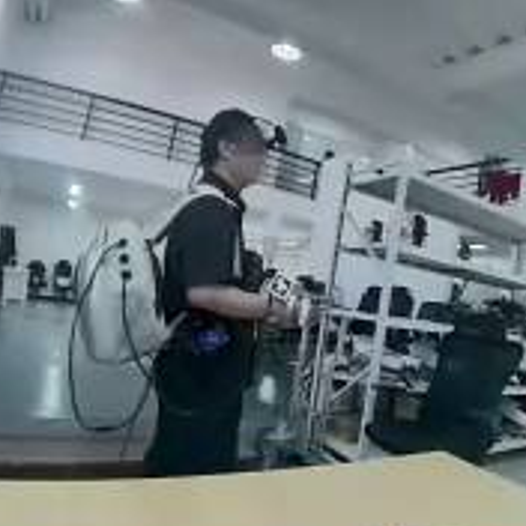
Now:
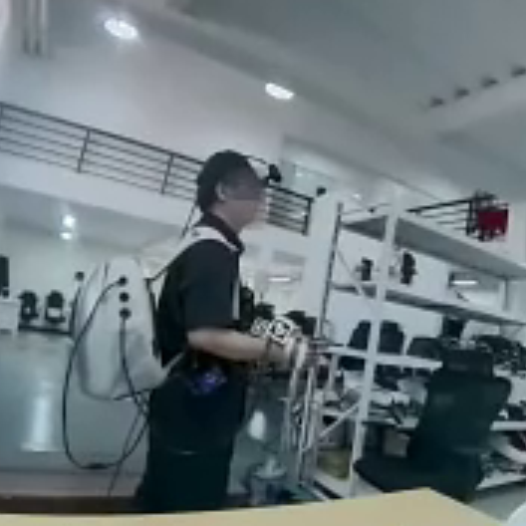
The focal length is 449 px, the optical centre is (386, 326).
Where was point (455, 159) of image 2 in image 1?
[467, 120]
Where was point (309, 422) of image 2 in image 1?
[319, 386]
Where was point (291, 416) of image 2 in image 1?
[301, 381]
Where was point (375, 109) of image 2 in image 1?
[385, 67]
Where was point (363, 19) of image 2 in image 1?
out of view
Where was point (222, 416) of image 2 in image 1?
[226, 376]
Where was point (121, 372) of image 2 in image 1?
[123, 334]
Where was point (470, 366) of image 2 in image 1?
[483, 330]
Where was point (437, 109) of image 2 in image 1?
[449, 67]
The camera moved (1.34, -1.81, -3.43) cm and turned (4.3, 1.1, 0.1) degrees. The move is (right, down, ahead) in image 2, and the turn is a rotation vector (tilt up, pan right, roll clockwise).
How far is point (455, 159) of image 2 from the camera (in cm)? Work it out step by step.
Match in image 1: (467, 120)
Lens distortion: too large to triangulate
Depth: about 354.3 cm
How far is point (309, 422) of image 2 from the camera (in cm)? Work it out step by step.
Match in image 1: (319, 386)
Lens distortion: small
With the camera's turn undone = (319, 386) rotated by (-4.3, -1.1, -0.1) degrees = (309, 421)
Parallax in y = 421 - 422 = -1 px, too small to triangulate
Depth: about 279.3 cm
